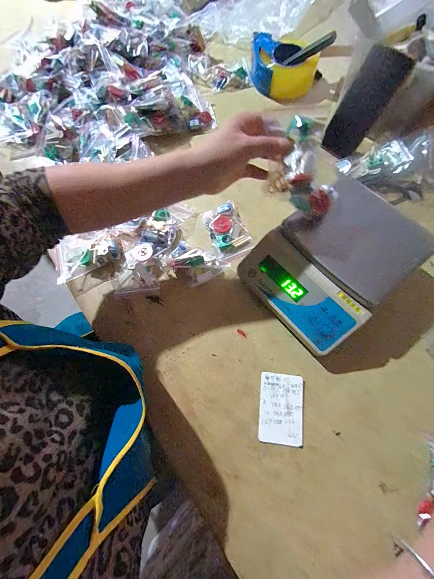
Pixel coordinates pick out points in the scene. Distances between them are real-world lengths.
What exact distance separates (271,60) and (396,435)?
2.498 ft

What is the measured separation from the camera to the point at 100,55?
0.517 metres

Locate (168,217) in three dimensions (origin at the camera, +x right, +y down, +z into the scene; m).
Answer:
(-0.092, -0.136, 0.451)

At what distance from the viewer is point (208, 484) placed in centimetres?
33.4

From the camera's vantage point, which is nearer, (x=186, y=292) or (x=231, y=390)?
(x=231, y=390)

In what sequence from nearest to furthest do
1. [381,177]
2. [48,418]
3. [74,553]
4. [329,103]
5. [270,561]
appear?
[74,553]
[48,418]
[270,561]
[381,177]
[329,103]

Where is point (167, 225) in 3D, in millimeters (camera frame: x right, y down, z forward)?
(-92, -117, 442)

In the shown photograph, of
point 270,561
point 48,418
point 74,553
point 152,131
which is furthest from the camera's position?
point 152,131

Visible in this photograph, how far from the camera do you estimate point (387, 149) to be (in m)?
0.453

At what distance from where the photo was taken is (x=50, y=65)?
53.3cm

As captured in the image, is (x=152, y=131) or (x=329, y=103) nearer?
(x=152, y=131)

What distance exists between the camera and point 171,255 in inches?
16.85

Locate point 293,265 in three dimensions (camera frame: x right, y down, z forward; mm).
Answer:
(116, -36, 372)

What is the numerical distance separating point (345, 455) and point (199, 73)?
847mm

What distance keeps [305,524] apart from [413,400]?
218mm

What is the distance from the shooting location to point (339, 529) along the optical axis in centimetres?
30.1

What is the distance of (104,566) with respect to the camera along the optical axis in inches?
8.11

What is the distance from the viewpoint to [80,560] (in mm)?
182

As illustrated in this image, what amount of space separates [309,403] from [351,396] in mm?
60

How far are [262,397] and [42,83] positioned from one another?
802 millimetres

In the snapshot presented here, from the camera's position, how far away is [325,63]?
0.572 metres

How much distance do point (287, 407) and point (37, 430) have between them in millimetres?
295
